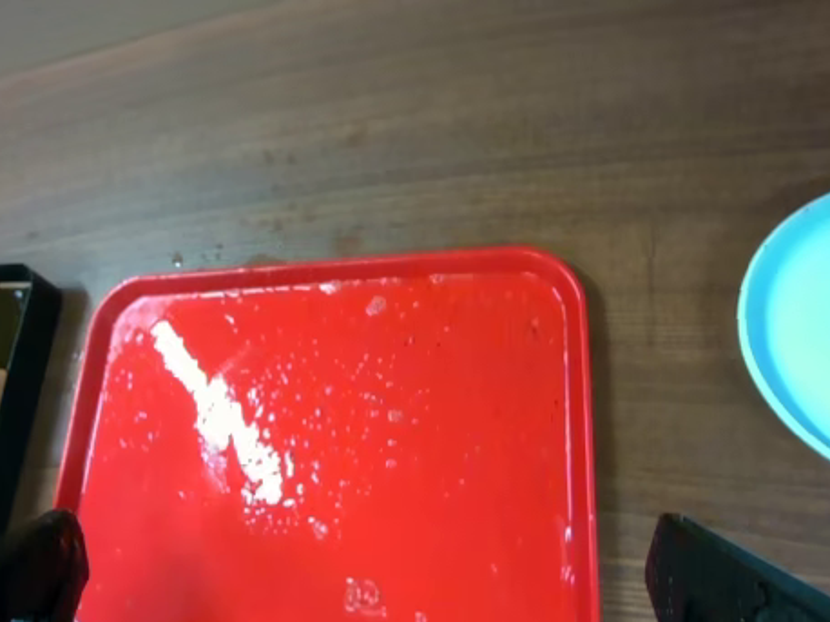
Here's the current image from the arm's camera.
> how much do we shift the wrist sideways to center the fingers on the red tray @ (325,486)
Approximately 3.0 cm to the left.
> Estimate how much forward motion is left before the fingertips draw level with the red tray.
Estimated 25.6 cm.
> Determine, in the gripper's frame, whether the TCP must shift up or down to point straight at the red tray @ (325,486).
Move the gripper down.
